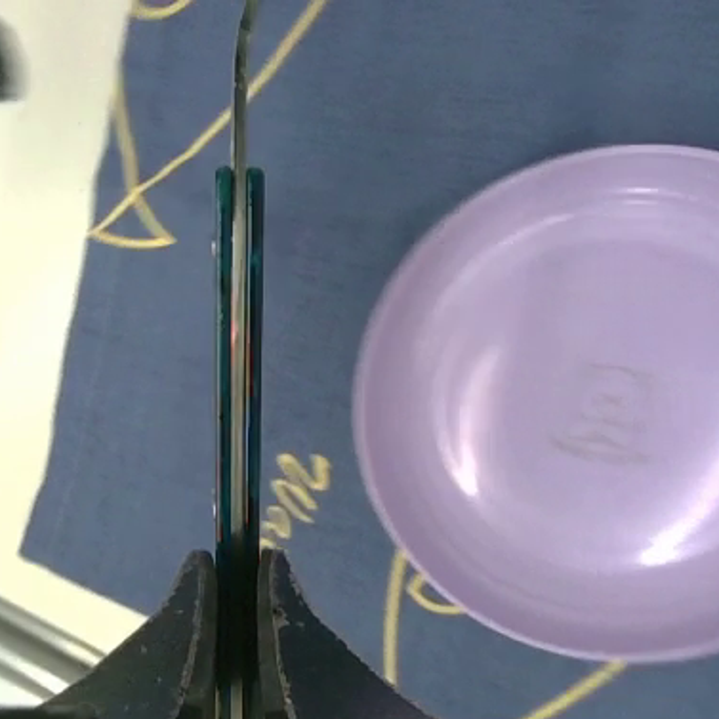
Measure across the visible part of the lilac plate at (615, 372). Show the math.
True size ~ 19.7 cm
Edges: (612, 147), (612, 657)
Apparent size = 657 - 147 = 510 px
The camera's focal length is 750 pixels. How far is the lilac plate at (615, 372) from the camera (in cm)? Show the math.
Depth = focal length * true size / apparent size = 750 * 19.7 / 510 = 29.0 cm
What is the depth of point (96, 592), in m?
0.420
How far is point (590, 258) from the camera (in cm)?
30.2
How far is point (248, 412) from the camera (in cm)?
12.2
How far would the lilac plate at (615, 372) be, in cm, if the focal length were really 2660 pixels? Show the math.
Depth = focal length * true size / apparent size = 2660 * 19.7 / 510 = 102.7 cm
